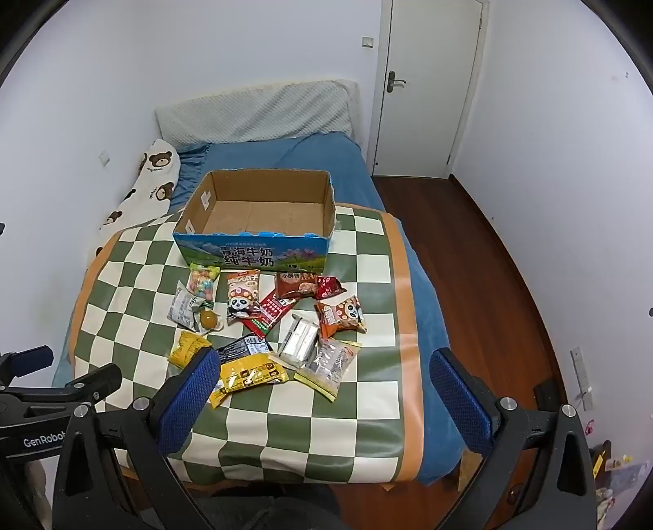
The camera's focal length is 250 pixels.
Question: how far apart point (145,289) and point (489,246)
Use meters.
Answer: About 2.086 m

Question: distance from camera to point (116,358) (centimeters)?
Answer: About 41.7 cm

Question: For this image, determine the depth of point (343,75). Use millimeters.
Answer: About 1346 mm

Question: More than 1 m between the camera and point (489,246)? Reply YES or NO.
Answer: YES

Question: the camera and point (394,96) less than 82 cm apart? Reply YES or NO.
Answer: NO

